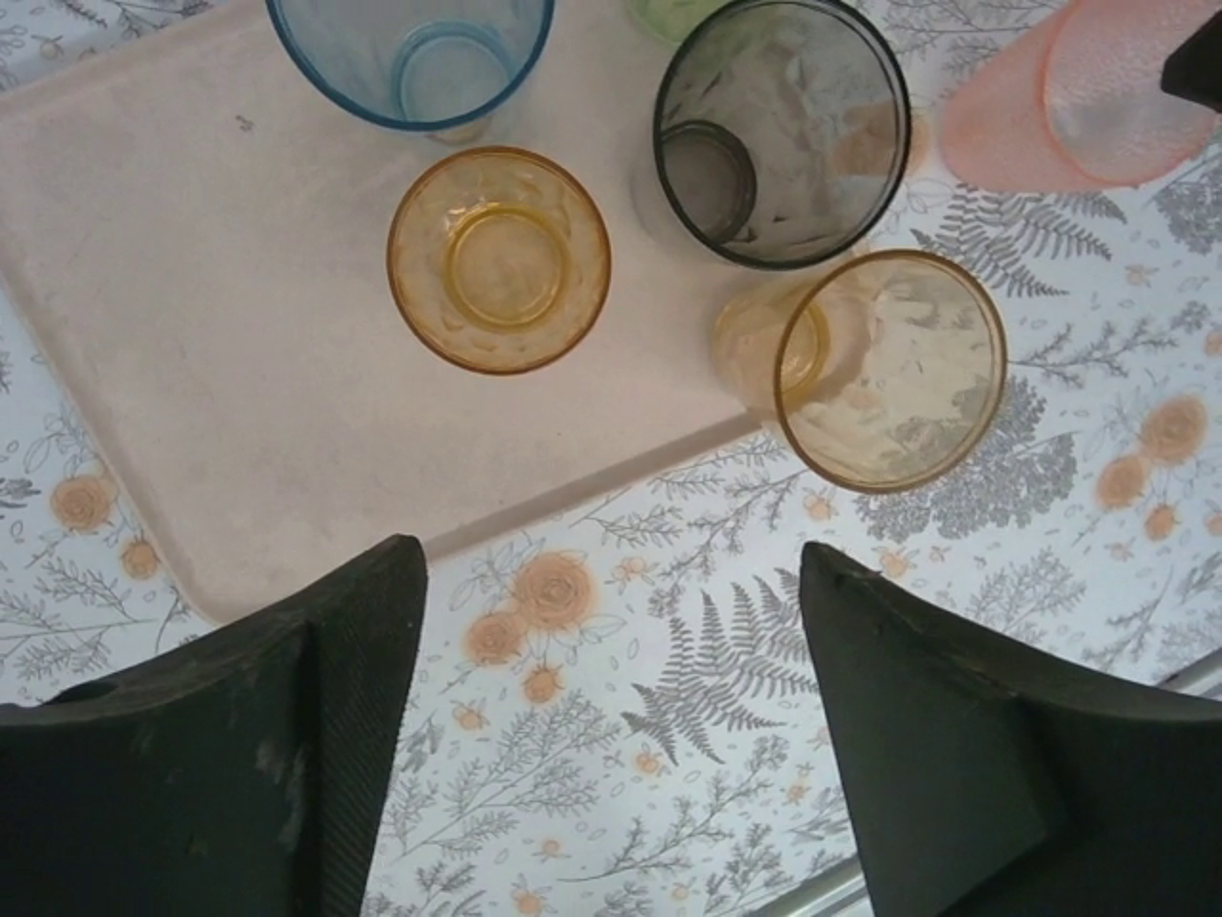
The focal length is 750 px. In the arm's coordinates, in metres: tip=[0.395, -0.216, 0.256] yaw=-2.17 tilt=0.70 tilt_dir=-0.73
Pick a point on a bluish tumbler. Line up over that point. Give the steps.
Bluish tumbler: pixel (409, 65)
Where the gripper would land: (566, 414)
Gap right in the image: about -0.070 m
Gap up in the image: about 0.164 m
Image right, in the arm's axes = (cos(yaw), sin(yaw)) = (cos(-2.17), sin(-2.17)) = (-0.564, -0.826)
Image up, in the arm's axes = (-sin(yaw), cos(yaw)) = (0.826, -0.564)
Move = gap right * image right + gap up * image up = -0.070 * (-0.564, -0.826) + 0.164 * (0.826, -0.564) = (0.175, -0.035) m
New position = tip + move = (0.395, -0.216) + (0.175, -0.035) = (0.570, -0.251) m
Distance to move = sqrt(0.175^2 + (-0.035)^2) = 0.178 m
Lined up before the move (within 0.02 m)? 0.178 >= 0.02, so no
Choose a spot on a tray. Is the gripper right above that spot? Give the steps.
Tray: pixel (197, 209)
Where the gripper would land: (566, 414)
Gap right in the image: about -0.172 m
Gap up in the image: about 0.101 m
Image right, in the arm's axes = (cos(yaw), sin(yaw)) = (cos(-2.17), sin(-2.17)) = (-0.564, -0.826)
Image up, in the arm's axes = (-sin(yaw), cos(yaw)) = (0.826, -0.564)
Move = gap right * image right + gap up * image up = -0.172 * (-0.564, -0.826) + 0.101 * (0.826, -0.564) = (0.180, 0.085) m
New position = tip + move = (0.395, -0.216) + (0.180, 0.085) = (0.575, -0.131) m
Distance to move = sqrt(0.180^2 + 0.085^2) = 0.199 m
Lined up (within 0.02 m)? 0.199 >= 0.02, so no
